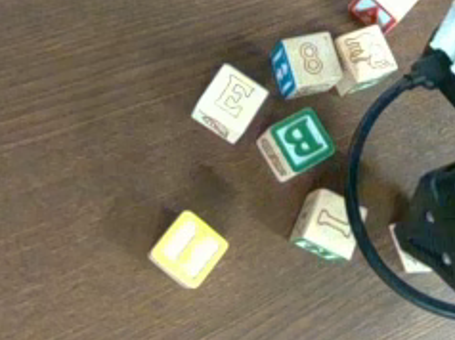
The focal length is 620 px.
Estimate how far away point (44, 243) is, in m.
0.335
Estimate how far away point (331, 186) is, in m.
0.380
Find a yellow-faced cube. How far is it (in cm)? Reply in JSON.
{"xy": [186, 255], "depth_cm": 32.0}
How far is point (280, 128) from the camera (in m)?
0.351
